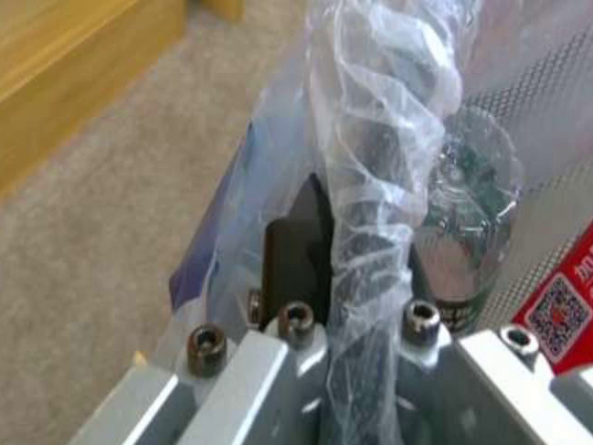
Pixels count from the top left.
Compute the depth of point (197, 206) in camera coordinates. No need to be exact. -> About 55 centimetres.
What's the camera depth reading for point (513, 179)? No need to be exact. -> About 19 centimetres.
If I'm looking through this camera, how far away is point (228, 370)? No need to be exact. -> About 9 centimetres.
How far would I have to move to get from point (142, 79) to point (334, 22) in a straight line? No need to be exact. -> About 56 centimetres.
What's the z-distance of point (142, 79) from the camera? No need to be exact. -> About 62 centimetres.
